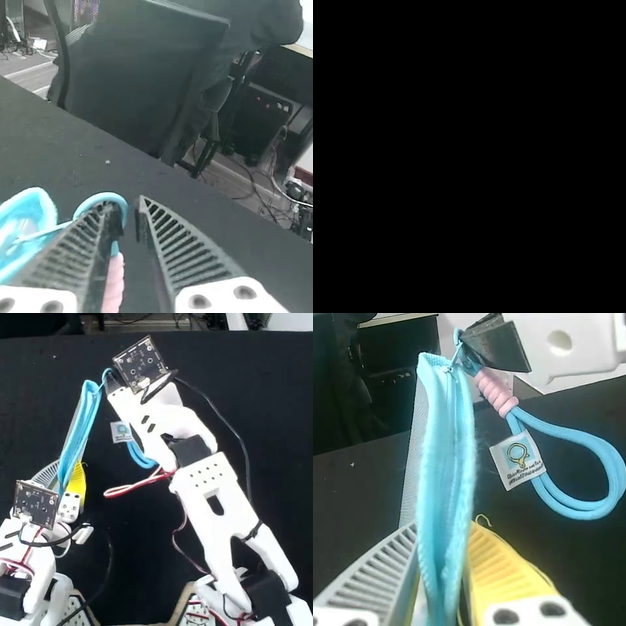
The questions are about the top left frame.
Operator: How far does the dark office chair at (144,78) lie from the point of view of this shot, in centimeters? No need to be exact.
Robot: 60 cm.
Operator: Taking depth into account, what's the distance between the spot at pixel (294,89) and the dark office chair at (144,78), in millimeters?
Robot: 806 mm.
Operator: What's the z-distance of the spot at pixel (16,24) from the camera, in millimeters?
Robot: 2011 mm.
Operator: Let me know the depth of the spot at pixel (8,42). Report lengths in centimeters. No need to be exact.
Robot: 187 cm.
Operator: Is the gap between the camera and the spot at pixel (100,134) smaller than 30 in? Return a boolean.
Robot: True
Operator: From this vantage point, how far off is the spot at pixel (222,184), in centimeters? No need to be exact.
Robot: 131 cm.
